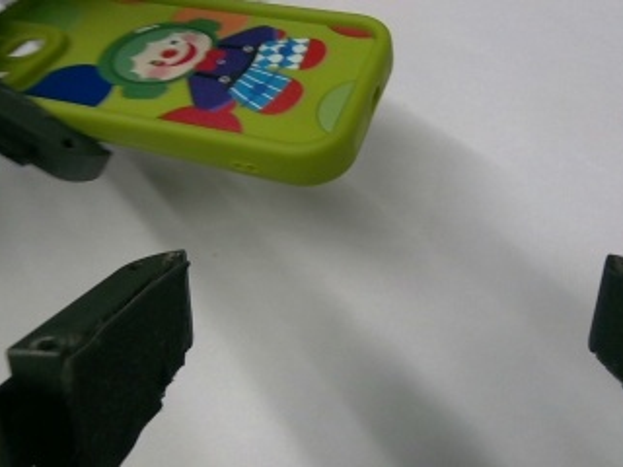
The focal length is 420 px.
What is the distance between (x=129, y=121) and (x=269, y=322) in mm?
89

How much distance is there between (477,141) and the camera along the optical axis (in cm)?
20.0

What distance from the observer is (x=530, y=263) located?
0.529 ft

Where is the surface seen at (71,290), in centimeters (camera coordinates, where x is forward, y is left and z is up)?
(20.4, 11.0, -2.6)

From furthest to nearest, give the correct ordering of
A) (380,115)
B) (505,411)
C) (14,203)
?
(14,203), (380,115), (505,411)

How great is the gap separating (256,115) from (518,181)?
12.2cm

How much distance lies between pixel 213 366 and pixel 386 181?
11.0 cm

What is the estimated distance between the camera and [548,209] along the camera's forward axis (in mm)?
172

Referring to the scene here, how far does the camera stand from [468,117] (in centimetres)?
20.9

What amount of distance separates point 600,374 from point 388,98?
0.164 m

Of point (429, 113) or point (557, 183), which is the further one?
point (429, 113)

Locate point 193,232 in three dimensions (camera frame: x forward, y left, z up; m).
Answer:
(0.207, 0.055, 0.000)

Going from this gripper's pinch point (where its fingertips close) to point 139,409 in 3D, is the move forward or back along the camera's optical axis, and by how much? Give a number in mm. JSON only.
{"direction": "back", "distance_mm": 41}

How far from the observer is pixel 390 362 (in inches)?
6.04

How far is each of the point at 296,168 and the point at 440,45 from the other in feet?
0.564

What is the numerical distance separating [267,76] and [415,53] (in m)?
0.139

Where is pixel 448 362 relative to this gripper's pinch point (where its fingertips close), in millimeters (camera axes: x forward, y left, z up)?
(38, -31, -38)

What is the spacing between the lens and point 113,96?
0.463 ft

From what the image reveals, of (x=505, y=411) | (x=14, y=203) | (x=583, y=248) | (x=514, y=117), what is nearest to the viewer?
(x=505, y=411)

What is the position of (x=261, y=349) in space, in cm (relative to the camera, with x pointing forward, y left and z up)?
(16.8, 1.9, -4.5)

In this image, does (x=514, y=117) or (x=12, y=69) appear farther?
(x=514, y=117)

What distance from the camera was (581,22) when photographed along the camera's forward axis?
0.753 feet

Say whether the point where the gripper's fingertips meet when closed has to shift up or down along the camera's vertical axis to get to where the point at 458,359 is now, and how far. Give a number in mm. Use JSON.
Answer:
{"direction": "down", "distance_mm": 37}

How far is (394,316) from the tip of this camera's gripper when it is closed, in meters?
0.059

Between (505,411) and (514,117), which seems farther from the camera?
(514,117)

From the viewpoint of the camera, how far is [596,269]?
0.505ft

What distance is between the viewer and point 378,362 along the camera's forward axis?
155 millimetres
